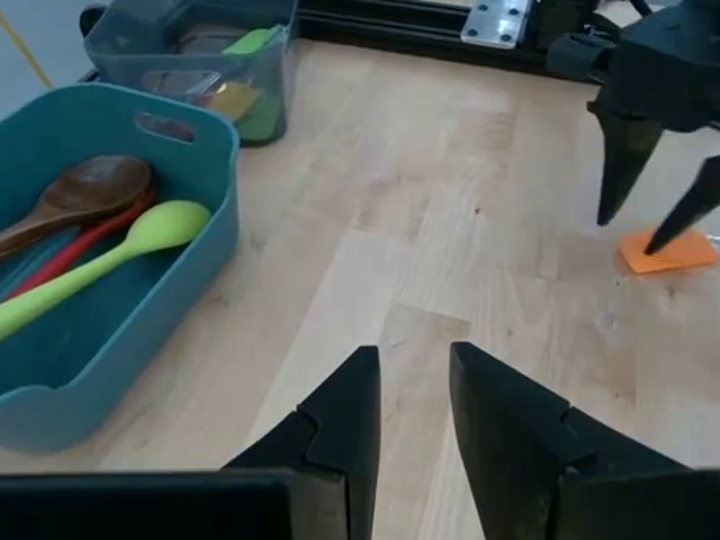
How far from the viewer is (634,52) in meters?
0.227

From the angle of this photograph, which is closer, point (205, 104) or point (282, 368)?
point (282, 368)

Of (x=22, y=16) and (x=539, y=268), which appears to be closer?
(x=539, y=268)

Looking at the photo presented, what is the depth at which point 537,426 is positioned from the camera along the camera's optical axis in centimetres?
6.8

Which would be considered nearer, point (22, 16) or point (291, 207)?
point (291, 207)

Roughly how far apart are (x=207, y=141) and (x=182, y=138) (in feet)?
0.069

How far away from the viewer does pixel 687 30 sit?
0.732 ft

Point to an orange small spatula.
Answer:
(669,254)

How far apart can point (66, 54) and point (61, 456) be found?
2454mm

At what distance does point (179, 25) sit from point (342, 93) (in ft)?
0.622

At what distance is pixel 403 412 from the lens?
264 mm

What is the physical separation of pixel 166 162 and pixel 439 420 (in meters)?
0.238

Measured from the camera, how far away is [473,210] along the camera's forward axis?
0.356m

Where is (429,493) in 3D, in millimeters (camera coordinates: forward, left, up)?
(239, -33, -106)

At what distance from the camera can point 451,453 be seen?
0.821 feet

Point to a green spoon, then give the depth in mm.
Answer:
[61, 284], 253 mm

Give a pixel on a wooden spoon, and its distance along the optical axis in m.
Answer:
(47, 213), 0.290 m

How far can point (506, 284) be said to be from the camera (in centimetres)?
31.5

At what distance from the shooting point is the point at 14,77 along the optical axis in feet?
6.774

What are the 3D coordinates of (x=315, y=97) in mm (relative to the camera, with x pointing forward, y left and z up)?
(445, 39, 151)
